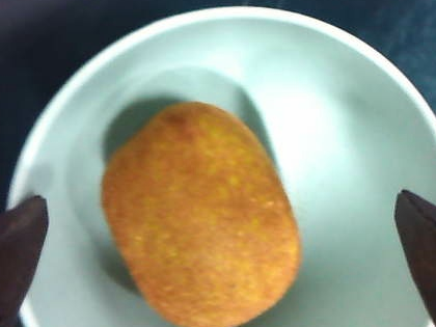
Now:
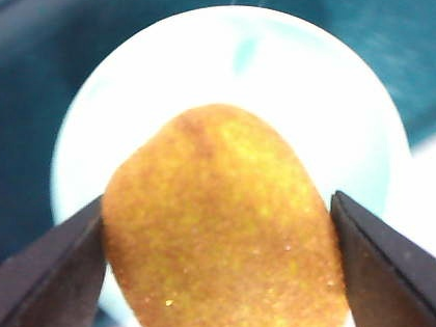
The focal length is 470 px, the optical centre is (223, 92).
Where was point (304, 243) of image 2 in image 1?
moved
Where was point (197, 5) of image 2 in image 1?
[204, 4]
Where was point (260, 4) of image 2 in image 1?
[278, 6]
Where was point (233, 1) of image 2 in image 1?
[246, 1]
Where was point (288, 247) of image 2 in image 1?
moved
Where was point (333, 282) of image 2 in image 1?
moved
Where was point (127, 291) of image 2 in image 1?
moved
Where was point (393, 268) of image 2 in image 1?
on the gripper
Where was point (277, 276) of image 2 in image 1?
moved
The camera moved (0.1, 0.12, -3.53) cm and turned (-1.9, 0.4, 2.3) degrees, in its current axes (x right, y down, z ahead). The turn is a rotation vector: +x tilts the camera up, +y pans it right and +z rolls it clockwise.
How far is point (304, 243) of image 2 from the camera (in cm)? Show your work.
In image 1: it moved, so can't triangulate
Depth ≈ 10.0 cm
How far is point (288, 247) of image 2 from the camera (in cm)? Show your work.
In image 1: it moved, so can't triangulate
Depth ≈ 9.9 cm
